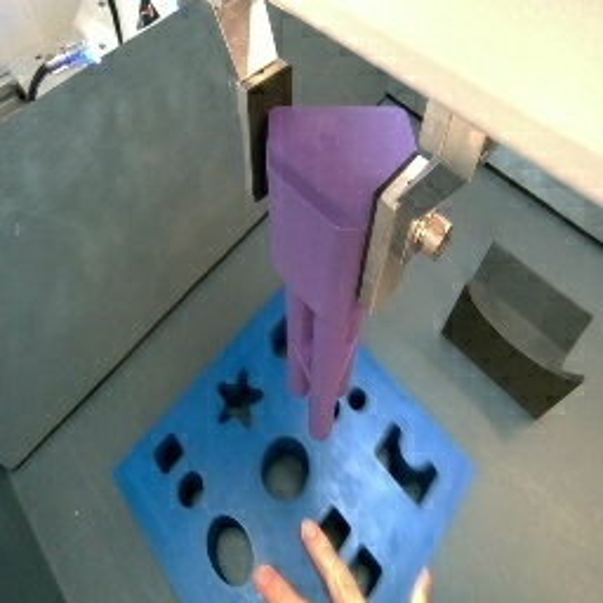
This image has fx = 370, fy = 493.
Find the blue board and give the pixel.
(189, 460)
